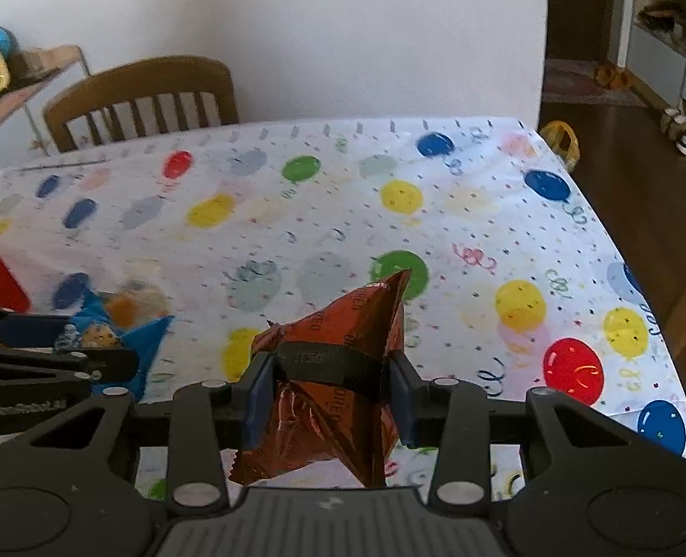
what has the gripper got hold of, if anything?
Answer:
it looks to be gripping a crinkly, shiny brown-orange packet with a dark band across it.
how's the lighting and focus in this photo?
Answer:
the lighting is a bit dim and the image is somewhat soft, but the main things are still easy to make out.
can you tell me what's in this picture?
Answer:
a black robot gripper is in front of a table covered with a white balloon-print cloth, with a shiny brown-orange packet between its fingers, a blue packet off to the left and a wooden chair behind the table.
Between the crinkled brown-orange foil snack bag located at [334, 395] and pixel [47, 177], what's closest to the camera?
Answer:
The crinkled brown-orange foil snack bag located at [334, 395]
